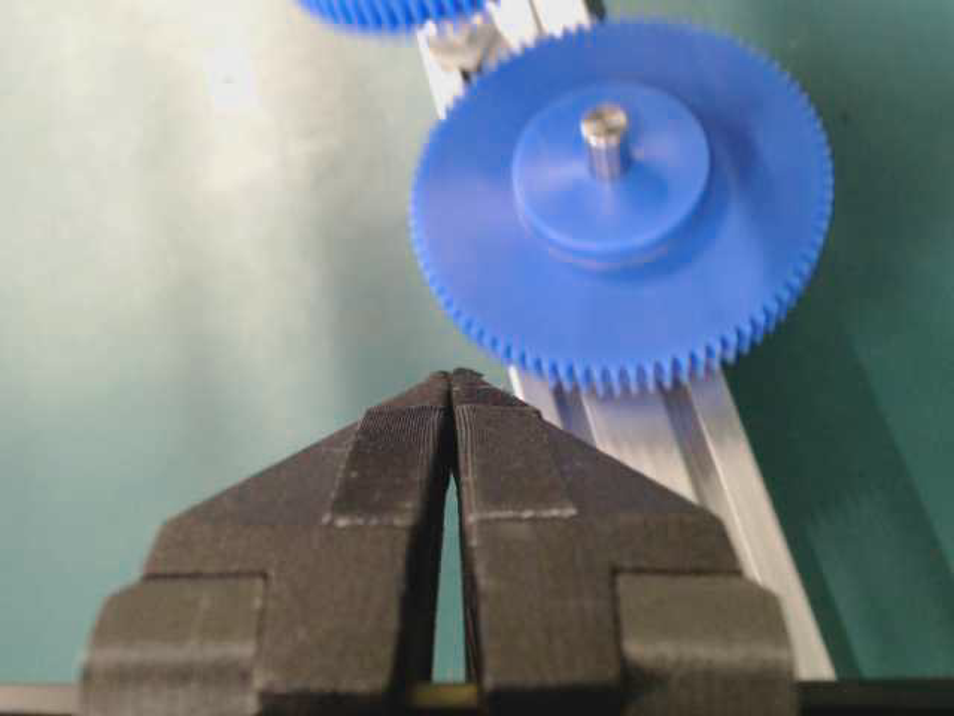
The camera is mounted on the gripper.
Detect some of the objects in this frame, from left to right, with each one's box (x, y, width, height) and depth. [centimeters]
- blue plastic gear: [410, 21, 423, 373]; 26.3 cm
- aluminum rail: [417, 0, 418, 680]; 27.3 cm
- silver metal shaft: [580, 103, 49, 77]; 25.0 cm

